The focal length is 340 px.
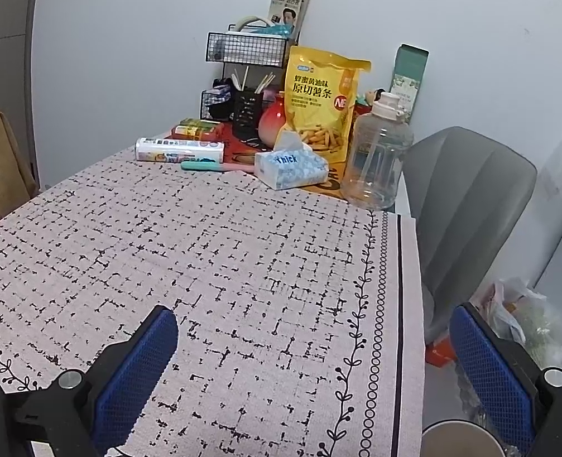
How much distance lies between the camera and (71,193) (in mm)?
566

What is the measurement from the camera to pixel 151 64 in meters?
1.182

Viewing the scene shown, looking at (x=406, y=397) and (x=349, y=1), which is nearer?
(x=406, y=397)

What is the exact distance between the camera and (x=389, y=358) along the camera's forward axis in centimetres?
36.4

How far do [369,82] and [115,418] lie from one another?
111.1 centimetres

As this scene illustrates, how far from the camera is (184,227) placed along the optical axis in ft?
1.749

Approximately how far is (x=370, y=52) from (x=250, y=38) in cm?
37.6

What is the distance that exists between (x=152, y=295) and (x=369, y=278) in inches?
11.96

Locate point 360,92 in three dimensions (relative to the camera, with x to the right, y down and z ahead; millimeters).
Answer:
(250, -437, 1021)

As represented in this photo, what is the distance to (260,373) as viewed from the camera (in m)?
0.331

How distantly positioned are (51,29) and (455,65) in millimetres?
1823

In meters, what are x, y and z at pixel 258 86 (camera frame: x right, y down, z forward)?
(-0.073, -0.416, 0.952)

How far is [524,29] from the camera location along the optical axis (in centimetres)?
74.8

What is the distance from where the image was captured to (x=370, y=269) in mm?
508

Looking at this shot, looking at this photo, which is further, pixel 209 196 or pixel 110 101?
pixel 110 101

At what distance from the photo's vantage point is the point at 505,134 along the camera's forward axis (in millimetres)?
930

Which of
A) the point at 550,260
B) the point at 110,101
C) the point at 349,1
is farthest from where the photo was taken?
the point at 110,101

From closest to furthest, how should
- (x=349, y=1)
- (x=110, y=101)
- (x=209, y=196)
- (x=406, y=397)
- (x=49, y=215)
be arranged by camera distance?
(x=406, y=397)
(x=49, y=215)
(x=209, y=196)
(x=349, y=1)
(x=110, y=101)

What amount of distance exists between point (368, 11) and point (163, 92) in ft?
2.678

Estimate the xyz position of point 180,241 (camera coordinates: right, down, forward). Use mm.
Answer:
(-151, 20, 501)

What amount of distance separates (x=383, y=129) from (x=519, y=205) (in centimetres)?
39.0

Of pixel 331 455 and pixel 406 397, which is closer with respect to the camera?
pixel 331 455

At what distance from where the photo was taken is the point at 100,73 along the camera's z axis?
1263mm
